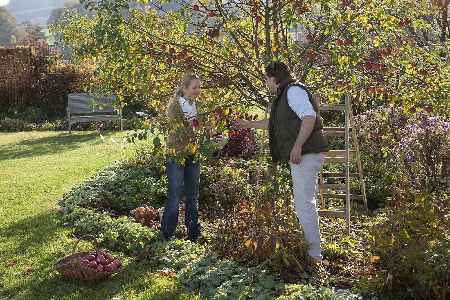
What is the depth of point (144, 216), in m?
4.85
